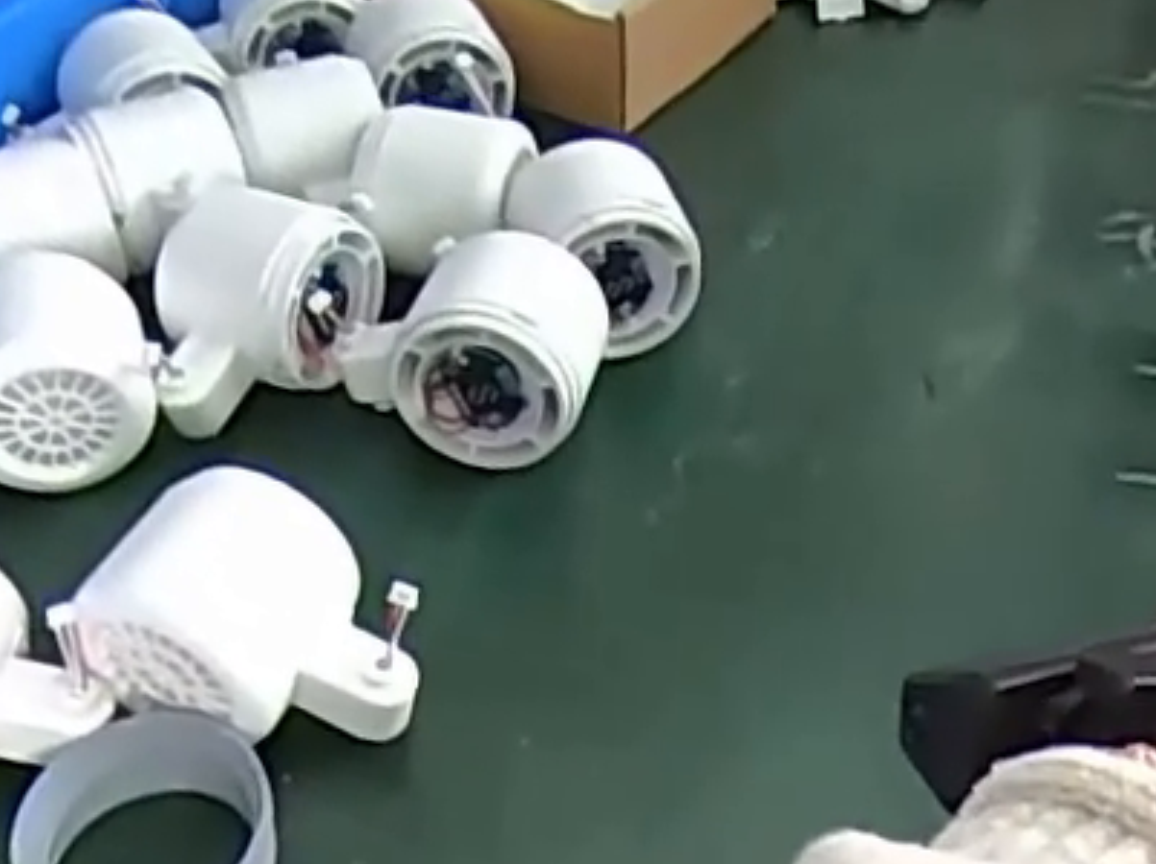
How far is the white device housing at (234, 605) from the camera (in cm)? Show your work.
Opposite edges: (66, 660), (413, 660)
Real span ≈ 8.8 cm
Apparent span = 413 − 66 = 347 px
Focal length ≈ 1620 px
Depth = focal length × real span / apparent span = 1620 × 8.8 / 347 = 41.1 cm
